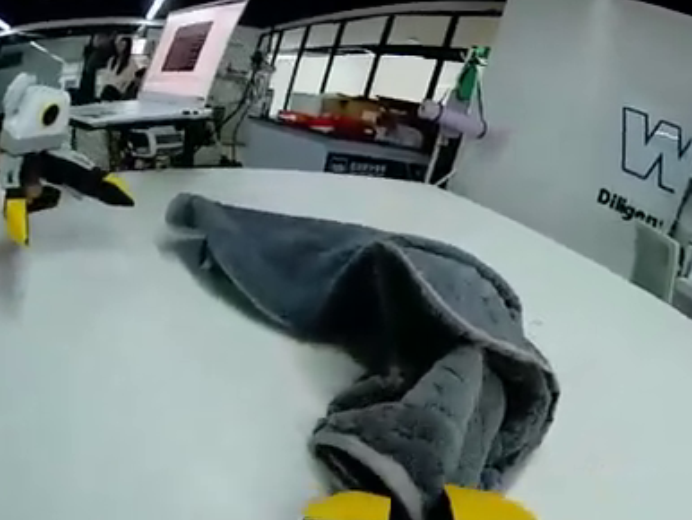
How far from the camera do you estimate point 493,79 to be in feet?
8.04

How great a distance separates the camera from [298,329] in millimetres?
293

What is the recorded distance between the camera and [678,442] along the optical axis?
0.702 feet

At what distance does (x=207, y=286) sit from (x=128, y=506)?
22.3 cm

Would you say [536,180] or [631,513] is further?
[536,180]

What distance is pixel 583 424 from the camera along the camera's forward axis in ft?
0.77

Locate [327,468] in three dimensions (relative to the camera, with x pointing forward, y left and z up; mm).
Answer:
(176, 14, -108)

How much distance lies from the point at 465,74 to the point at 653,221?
1.58 m

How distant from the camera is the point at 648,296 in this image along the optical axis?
0.66 m

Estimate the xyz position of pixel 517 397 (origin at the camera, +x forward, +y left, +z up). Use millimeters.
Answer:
(193, -98, -80)

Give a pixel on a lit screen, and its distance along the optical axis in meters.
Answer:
(205, 51), 0.651 meters

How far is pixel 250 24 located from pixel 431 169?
17.887 ft

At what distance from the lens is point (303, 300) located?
0.966ft

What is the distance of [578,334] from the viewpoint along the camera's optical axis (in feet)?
1.27

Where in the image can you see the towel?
[366, 302]

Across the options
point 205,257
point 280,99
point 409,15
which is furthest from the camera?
point 280,99

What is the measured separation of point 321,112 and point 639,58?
2.29 meters

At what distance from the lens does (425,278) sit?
20.7 cm

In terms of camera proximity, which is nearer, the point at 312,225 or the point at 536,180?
the point at 312,225
